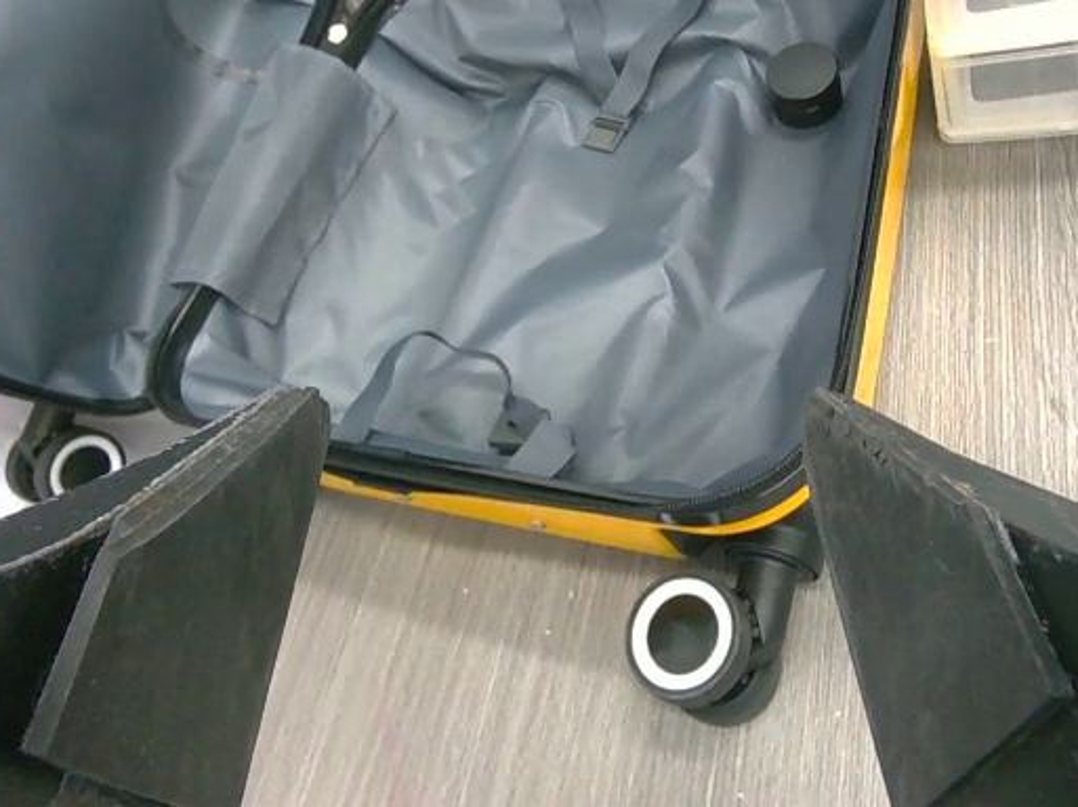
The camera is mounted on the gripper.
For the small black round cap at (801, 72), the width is 5 centimetres.
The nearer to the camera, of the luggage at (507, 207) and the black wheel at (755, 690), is the black wheel.
